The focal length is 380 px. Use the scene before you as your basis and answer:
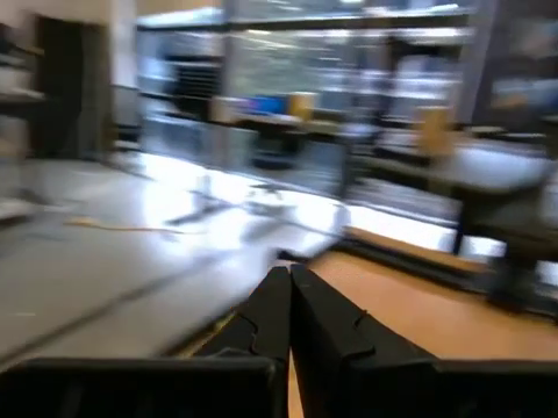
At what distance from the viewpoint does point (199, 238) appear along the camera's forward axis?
283.8 cm

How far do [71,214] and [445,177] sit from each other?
291.8 centimetres

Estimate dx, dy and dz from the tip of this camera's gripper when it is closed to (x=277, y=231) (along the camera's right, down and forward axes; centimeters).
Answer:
(-2.2, 16.2, 292.5)

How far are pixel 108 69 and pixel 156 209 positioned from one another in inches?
63.64

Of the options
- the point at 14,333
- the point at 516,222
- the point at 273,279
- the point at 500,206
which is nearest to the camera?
the point at 273,279

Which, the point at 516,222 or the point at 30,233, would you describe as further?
the point at 30,233

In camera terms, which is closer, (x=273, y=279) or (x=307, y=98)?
(x=273, y=279)

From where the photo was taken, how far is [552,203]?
0.76m

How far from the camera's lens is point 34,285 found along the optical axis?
6.789 ft

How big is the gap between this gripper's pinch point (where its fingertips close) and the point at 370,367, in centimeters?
5.9

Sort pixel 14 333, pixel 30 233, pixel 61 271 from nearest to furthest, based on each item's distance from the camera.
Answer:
pixel 14 333
pixel 61 271
pixel 30 233

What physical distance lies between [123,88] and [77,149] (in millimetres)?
815

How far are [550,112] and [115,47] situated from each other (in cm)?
385.0

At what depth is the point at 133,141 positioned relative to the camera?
422.2cm

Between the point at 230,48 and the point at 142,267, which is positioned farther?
the point at 230,48

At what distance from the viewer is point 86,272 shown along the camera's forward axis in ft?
7.43

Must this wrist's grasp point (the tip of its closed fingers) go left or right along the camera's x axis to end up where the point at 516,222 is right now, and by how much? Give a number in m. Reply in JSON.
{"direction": "right", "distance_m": 0.450}

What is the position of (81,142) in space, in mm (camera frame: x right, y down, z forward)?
(-2032, -690, 3734)

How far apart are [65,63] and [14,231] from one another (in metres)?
1.66

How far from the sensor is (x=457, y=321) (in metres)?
0.70

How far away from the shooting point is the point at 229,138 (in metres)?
3.68

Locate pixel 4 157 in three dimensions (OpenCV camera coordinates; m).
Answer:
(-2.284, -0.431, 2.949)

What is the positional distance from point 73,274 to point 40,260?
0.31m

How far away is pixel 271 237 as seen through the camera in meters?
2.94

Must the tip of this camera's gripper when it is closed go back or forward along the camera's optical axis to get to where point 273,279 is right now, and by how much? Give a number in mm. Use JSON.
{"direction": "back", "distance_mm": 20}

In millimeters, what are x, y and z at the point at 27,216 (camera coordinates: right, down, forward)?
(-2054, 61, 2910)

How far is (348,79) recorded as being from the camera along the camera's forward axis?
106.16 inches
